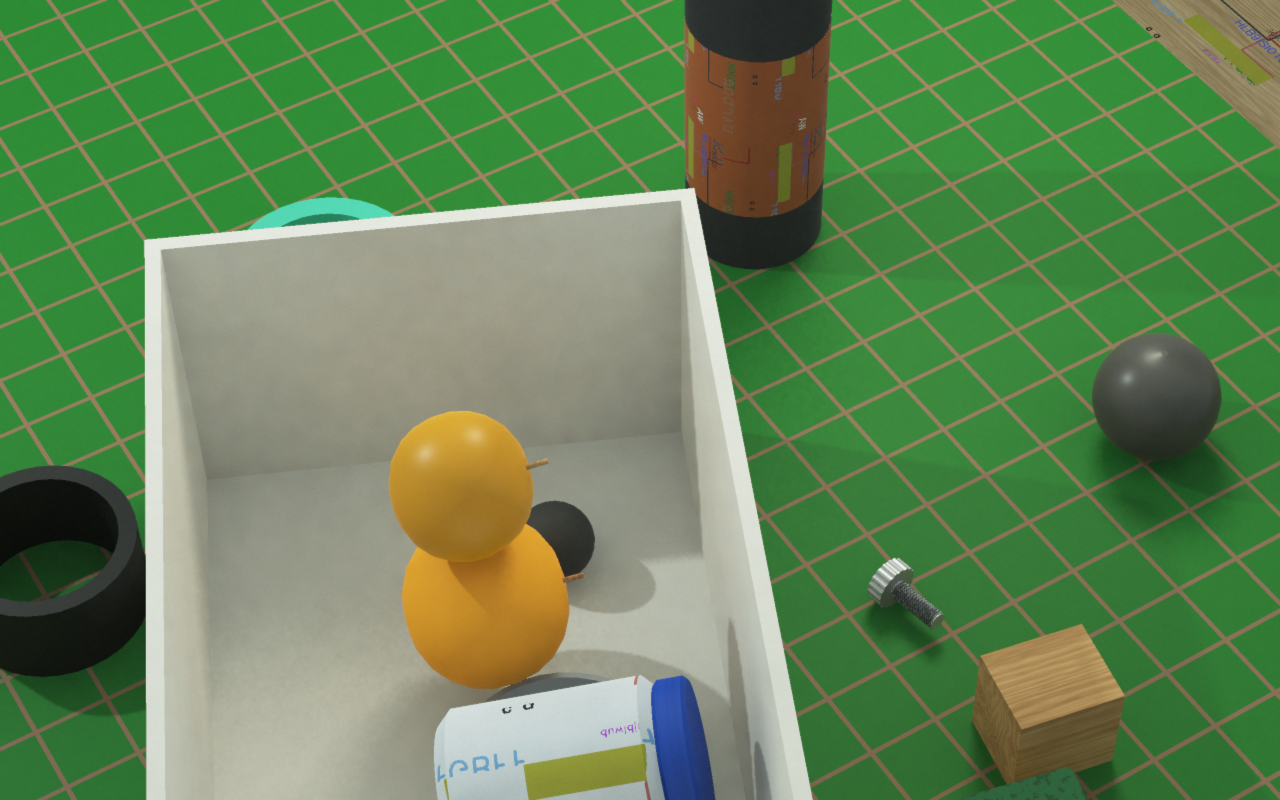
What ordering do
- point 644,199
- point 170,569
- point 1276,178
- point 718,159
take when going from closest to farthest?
point 170,569, point 644,199, point 718,159, point 1276,178

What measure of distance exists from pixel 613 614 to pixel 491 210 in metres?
0.209

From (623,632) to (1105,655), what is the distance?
0.767 ft

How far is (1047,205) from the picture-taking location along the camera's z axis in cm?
155.1

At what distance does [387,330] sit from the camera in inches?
53.40

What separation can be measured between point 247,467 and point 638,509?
0.201 m

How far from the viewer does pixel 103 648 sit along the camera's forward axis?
4.410ft

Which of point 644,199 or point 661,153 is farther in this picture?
point 661,153

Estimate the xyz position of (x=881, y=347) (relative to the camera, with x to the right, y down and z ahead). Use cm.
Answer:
(12.9, -2.8, 148.1)

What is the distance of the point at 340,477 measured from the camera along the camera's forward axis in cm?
142.2

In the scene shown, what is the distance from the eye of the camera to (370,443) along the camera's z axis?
1.417 metres

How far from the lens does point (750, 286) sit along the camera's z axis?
1512mm

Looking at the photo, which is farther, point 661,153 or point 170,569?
point 661,153

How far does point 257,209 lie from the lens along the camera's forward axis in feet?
5.110

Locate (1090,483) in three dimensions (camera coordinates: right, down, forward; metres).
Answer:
(0.230, 0.043, 1.416)

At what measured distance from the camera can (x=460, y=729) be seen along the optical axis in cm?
117.9

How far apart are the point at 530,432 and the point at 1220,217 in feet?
1.359
